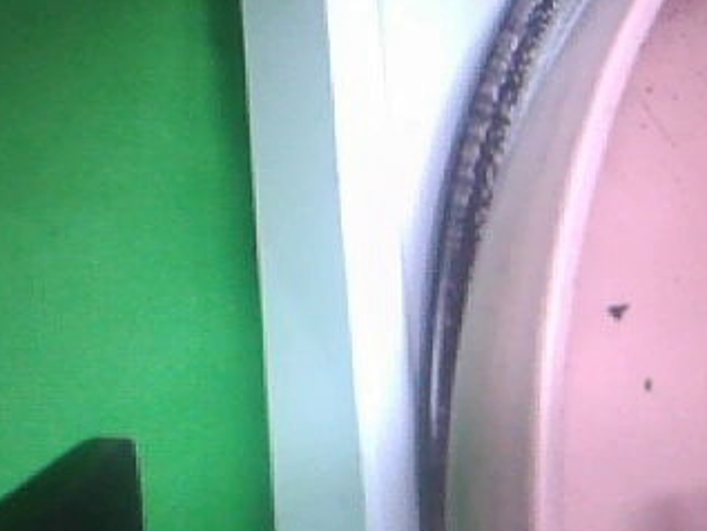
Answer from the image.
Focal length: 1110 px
Query: Could you estimate how far the spot at (5,92) is from the camera? In cm, please. No need to be exact. Answer in JSON.
Result: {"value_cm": 16}
Query: What distance is the spot at (134,255) from the camera at? In cm, please. No need to be exact. Answer in JSON.
Result: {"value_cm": 17}
Query: How far do you reckon the spot at (134,255) is from the spot at (5,184)? In cm, please. No need to be exact. Answer in JSON.
Result: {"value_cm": 2}
Query: Depth reading at the spot at (27,18)? In cm, please. No need to be exact. Answer in JSON.
Result: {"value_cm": 17}
Query: depth of the spot at (68,311)
In cm, please. No need to be exact. Answer in JSON.
Result: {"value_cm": 16}
Query: Estimate the distance from the camera to the spot at (161,480). In cm, please. No need to be exact. Answer in JSON.
Result: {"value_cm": 17}
